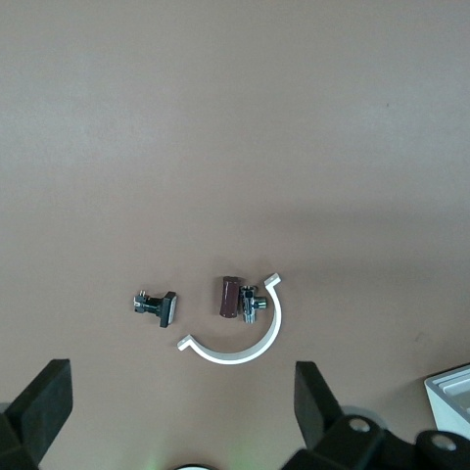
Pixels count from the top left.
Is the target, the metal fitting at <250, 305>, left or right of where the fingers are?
That's right.

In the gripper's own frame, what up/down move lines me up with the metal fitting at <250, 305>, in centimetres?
You'd move 8.0 centimeters down.

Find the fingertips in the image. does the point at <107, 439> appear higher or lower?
The point at <107, 439> is lower in the image.

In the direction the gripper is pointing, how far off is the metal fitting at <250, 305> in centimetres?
Roughly 43.4 centimeters.

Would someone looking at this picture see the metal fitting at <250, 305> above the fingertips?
Yes.

